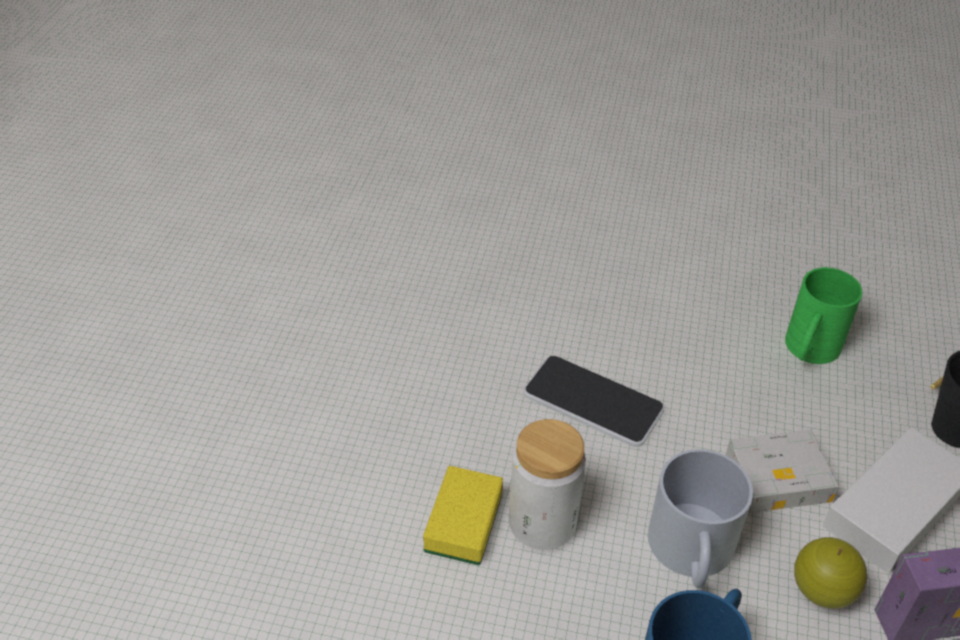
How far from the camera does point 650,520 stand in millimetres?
1111

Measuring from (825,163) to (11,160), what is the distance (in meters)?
1.157

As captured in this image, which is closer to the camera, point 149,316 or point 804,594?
point 804,594

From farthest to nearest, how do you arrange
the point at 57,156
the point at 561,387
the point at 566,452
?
the point at 57,156 > the point at 561,387 > the point at 566,452

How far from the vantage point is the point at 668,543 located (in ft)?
3.520

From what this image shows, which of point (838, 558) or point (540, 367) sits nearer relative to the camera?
point (838, 558)

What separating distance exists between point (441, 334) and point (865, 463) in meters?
0.502

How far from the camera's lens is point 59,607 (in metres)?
1.051

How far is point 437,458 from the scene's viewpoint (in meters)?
1.188

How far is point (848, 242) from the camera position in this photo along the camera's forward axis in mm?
1460

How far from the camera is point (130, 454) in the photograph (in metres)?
1.183

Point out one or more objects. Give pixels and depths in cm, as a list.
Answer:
- box (784,470): 115.1 cm

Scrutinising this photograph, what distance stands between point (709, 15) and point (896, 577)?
1.148m

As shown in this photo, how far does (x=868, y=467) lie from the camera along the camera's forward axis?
3.913 feet

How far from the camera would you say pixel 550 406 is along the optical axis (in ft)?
4.059

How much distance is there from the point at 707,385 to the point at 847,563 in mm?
295

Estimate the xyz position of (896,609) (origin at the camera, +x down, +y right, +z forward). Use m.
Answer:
(0.269, 0.387, 1.022)

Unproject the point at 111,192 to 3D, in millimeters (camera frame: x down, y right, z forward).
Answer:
(-174, -503, 1501)
